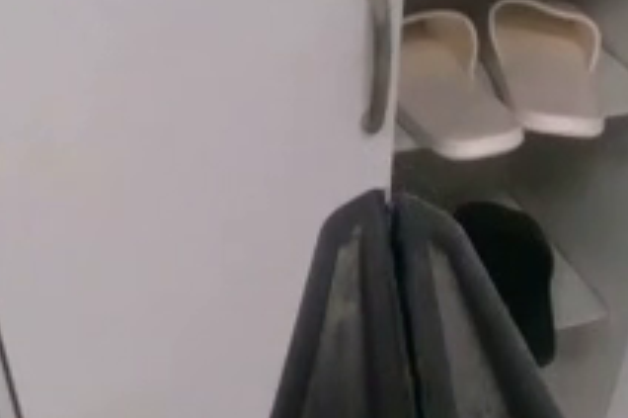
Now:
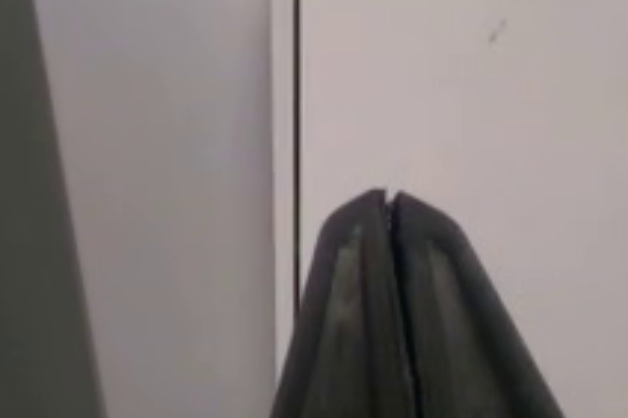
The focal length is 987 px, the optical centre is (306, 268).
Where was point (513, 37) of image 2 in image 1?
out of view
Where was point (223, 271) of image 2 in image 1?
out of view
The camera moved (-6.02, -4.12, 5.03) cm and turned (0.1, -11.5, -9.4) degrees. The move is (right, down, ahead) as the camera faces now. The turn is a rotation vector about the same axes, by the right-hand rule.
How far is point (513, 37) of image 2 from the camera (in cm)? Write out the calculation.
Same point in image 1: out of view, so can't triangulate
Depth by eye ≈ 40.0 cm
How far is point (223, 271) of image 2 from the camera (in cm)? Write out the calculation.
Same point in image 1: out of view, so can't triangulate
Depth by eye ≈ 81.2 cm
